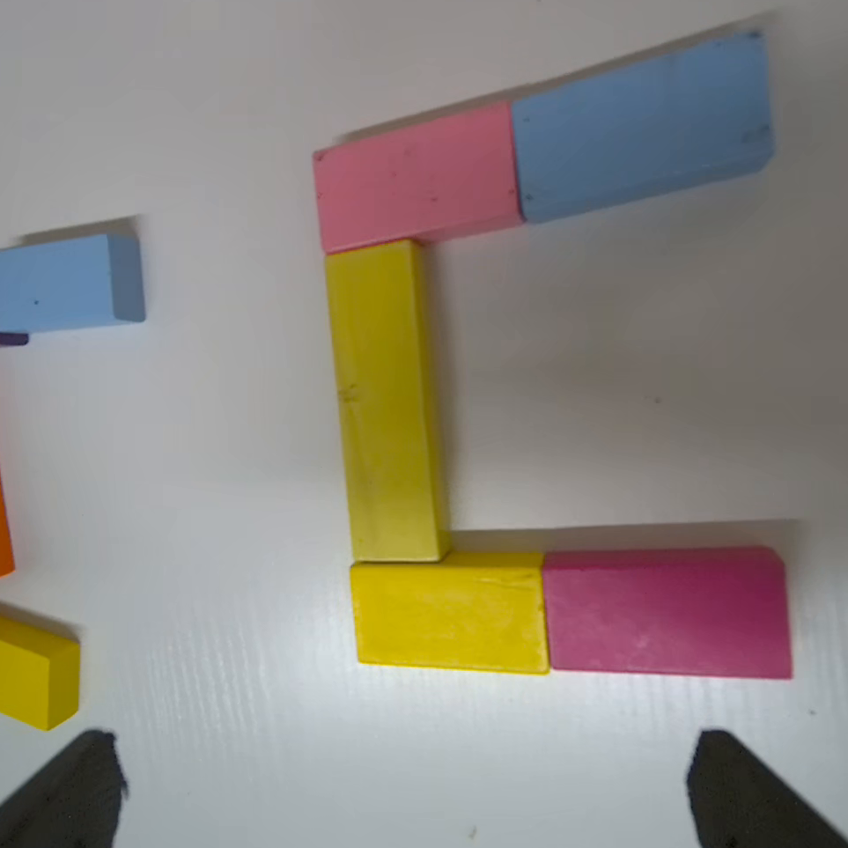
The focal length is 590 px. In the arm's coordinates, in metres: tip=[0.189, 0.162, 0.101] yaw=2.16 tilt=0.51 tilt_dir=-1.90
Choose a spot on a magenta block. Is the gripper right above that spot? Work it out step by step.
Magenta block: at (669, 612)
Where the gripper would land: (488, 606)
Gap right in the image ≈ 0.048 m
Gap up in the image ≈ 0.004 m
Image right, in the arm's axes = (cos(yaw), sin(yaw)) = (cos(2.16), sin(2.16)) = (-0.556, 0.831)
Image up, in the arm's axes = (-sin(yaw), cos(yaw)) = (-0.831, -0.556)
Move = gap right × image right + gap up × image up = 0.048 × (-0.556, 0.831) + 0.004 × (-0.831, -0.556) = (-0.030, 0.038) m
Target = tip + move = (0.189, 0.162) + (-0.030, 0.038) = (0.159, 0.200) m
Distance to move = √((-0.030)² + 0.038²) = 0.048 m
Lined up (within 0.02 m)? 0.048 ≥ 0.02, so no
